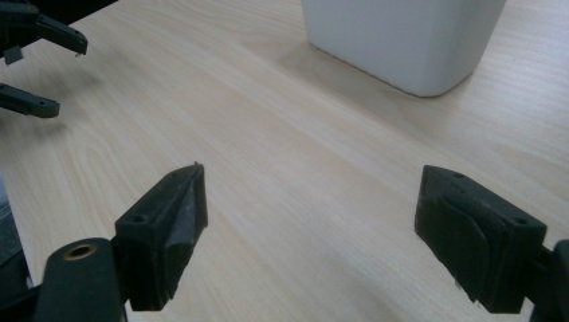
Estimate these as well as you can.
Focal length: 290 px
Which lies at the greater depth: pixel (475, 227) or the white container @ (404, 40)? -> The white container @ (404, 40) is more distant.
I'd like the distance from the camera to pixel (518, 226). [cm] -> I'd estimate 6.2 centimeters.
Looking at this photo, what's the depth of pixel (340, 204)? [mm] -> I'd say 173 millimeters.
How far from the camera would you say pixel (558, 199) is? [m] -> 0.153 meters from the camera.
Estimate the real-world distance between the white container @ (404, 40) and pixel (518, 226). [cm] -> It's about 15.5 centimeters.
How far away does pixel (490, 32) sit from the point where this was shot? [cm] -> It's roughly 19.0 centimeters from the lens.
